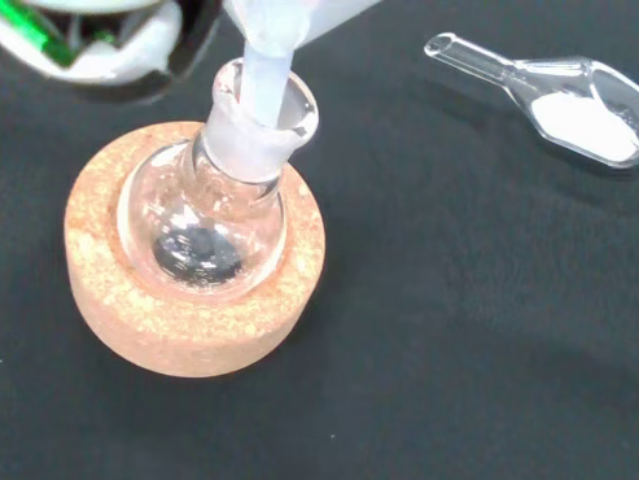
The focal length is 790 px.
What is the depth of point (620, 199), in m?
0.336
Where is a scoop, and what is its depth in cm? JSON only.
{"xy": [585, 107], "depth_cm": 33.5}
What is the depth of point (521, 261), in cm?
30.9
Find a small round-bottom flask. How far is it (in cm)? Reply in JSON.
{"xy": [201, 226], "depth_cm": 22.4}
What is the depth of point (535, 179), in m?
0.326
